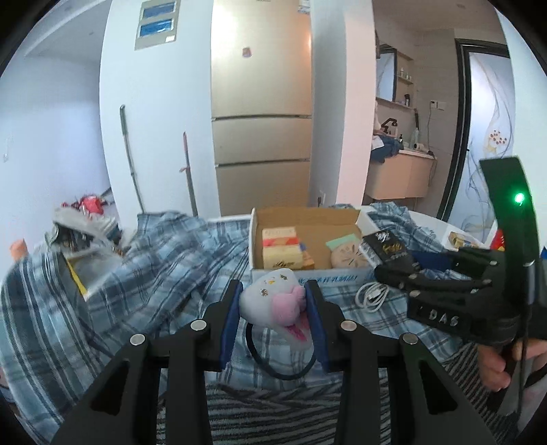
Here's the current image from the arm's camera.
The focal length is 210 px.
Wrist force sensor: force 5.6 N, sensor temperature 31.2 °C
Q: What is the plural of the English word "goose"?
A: Geese
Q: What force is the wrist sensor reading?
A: The wrist sensor is reading a force of 5.6 N.
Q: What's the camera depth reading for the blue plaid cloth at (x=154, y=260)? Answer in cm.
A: 30.8 centimeters
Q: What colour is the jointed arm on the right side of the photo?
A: The jointed arm is black.
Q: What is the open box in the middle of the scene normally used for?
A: It is normally used for holding and storing things.
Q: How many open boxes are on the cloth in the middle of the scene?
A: Just one
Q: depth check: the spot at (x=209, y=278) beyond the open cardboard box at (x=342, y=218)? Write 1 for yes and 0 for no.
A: 0
